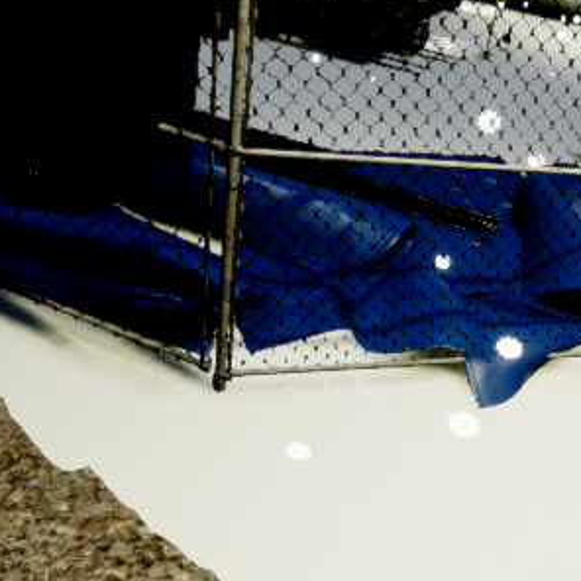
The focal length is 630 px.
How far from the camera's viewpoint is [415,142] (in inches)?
320

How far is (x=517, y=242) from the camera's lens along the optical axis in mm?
5656

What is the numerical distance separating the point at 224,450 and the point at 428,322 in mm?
1608

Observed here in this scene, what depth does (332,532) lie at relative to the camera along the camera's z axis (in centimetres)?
317

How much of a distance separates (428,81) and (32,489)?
32.5 feet

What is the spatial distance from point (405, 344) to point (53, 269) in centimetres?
240

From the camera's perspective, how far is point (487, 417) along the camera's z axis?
12.8ft

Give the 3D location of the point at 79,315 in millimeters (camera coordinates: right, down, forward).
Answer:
(-1249, 129, 4195)

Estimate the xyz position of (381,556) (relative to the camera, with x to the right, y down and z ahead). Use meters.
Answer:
(0.46, 1.25, 3.07)

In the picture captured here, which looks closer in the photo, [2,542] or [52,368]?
[2,542]

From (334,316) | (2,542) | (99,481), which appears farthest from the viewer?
(334,316)

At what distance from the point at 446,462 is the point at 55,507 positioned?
1.97 meters

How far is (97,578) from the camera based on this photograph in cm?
291

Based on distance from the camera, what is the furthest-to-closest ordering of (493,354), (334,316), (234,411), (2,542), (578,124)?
(578,124) > (334,316) > (493,354) > (234,411) > (2,542)

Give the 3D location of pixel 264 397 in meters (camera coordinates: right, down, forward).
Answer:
(-0.12, 0.63, 3.92)

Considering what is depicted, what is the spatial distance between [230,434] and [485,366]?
5.50 ft

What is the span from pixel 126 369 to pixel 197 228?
65.9 inches

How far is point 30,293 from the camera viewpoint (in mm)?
4339

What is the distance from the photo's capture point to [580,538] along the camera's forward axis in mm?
3182

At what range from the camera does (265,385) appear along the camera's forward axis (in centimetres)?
401

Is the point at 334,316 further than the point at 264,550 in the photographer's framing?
Yes

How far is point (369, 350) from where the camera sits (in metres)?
4.23

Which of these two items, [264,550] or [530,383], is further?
[530,383]
